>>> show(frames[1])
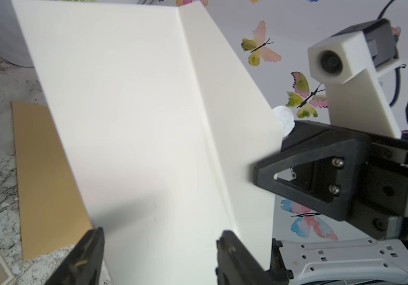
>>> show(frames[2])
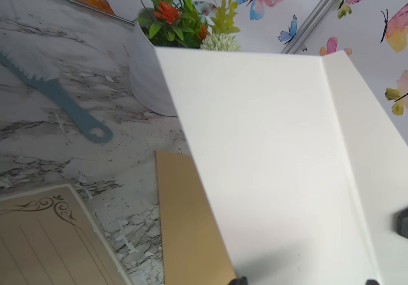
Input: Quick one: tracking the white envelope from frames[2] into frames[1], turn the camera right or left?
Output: left
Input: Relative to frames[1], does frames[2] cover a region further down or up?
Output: up
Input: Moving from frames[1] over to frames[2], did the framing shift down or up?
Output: up
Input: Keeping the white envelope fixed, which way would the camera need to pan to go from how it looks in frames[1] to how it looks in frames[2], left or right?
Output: left
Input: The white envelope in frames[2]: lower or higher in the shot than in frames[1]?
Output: lower
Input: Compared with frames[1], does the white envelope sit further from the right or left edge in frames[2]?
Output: left
